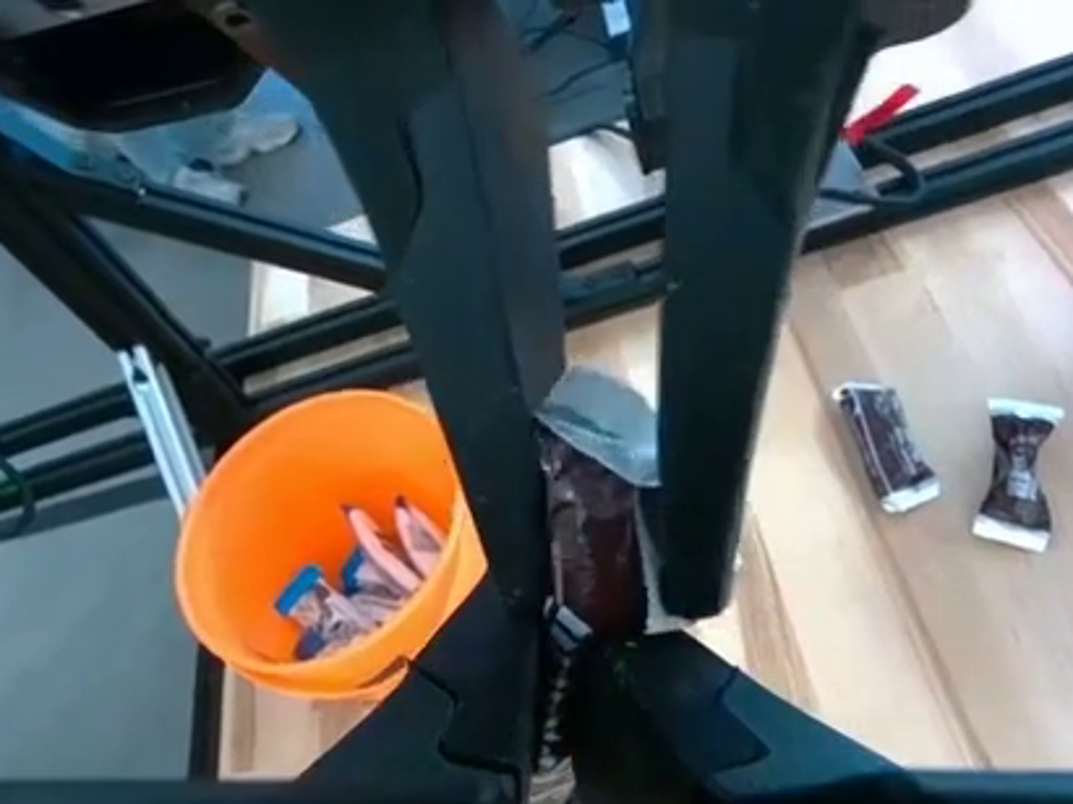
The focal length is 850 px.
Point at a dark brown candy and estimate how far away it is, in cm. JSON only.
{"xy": [901, 481], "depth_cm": 42.0}
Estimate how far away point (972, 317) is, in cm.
46.3
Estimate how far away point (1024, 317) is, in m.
0.452
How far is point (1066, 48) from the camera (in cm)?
53.4
